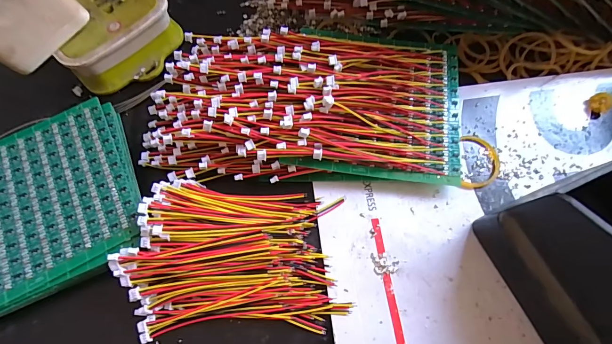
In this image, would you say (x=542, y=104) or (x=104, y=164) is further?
(x=542, y=104)

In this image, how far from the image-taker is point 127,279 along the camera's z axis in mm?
157

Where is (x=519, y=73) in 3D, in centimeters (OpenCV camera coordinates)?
(14.0, -6.5, 21.6)

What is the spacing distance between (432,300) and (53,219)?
0.197 m

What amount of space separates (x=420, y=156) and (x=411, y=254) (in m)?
0.054

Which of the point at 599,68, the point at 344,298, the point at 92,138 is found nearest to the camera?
the point at 344,298

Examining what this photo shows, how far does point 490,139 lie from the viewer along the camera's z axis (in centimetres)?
19.7

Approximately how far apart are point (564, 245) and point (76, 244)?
8.78 inches

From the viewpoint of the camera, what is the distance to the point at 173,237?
0.530 feet

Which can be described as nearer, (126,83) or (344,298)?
(344,298)

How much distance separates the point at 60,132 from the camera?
190 mm

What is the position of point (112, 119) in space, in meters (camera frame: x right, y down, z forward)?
(-0.114, -0.031, 0.195)

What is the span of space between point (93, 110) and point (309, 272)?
0.156 m

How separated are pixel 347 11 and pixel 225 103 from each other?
0.371 ft

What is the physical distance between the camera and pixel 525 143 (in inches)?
7.74

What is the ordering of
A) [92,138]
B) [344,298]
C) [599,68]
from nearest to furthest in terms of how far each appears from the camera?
[344,298] → [92,138] → [599,68]

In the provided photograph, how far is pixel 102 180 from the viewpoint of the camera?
0.177 meters

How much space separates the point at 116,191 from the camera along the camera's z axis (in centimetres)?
17.4

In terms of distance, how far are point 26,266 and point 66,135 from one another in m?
0.073

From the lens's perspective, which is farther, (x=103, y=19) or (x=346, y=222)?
(x=103, y=19)

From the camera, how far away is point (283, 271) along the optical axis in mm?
164

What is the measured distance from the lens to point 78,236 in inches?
6.58

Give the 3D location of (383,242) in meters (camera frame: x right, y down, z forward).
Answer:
(0.042, 0.038, 0.178)
